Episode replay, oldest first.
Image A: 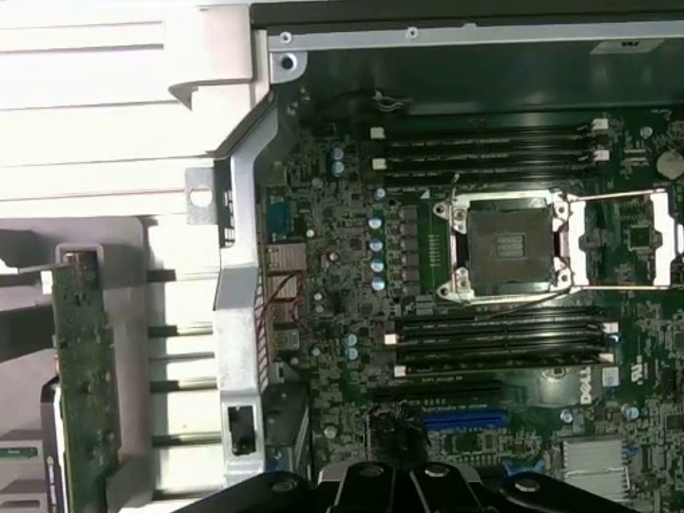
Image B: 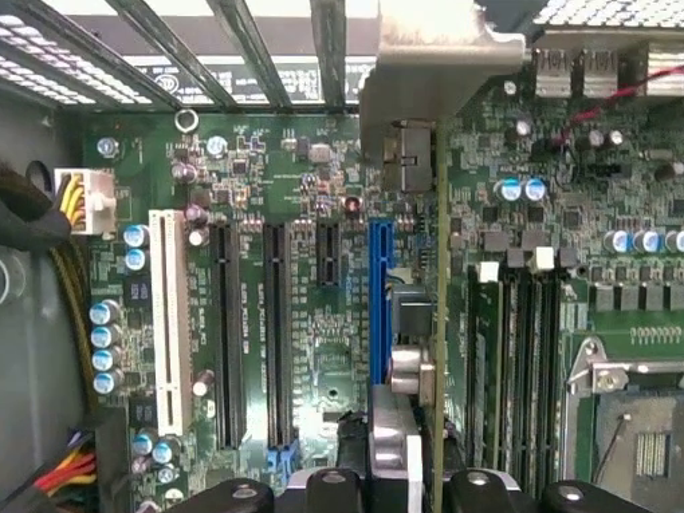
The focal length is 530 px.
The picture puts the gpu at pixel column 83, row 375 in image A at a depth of thirty-two centimetres.
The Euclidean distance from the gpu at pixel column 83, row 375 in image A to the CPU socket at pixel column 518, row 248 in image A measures twenty-nine centimetres.
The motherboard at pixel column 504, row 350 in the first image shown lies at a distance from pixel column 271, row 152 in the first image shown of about twenty-one centimetres.
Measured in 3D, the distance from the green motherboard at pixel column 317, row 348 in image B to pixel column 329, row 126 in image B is nine centimetres.
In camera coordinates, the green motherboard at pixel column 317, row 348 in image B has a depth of twenty-one centimetres.
